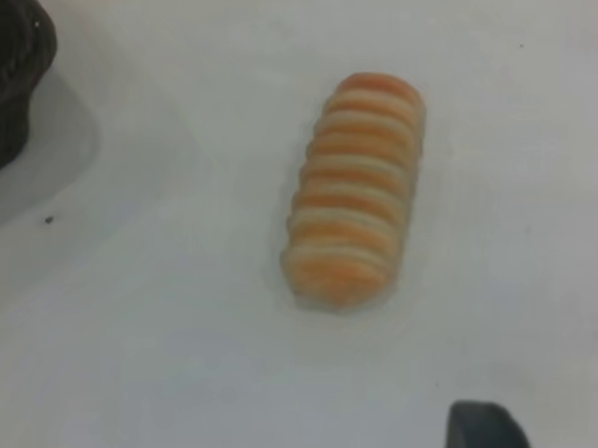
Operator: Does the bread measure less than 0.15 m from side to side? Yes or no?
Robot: yes
